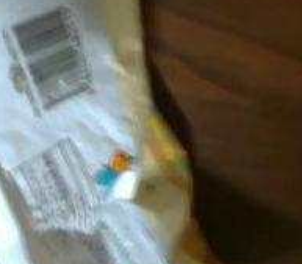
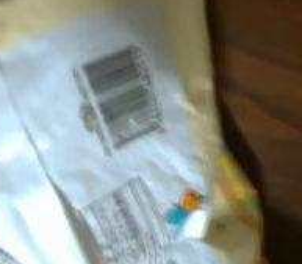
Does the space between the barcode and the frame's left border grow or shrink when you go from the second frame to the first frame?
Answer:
Shrink.
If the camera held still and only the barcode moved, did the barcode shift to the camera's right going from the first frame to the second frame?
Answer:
Yes.
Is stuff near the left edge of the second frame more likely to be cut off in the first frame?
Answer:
Yes.
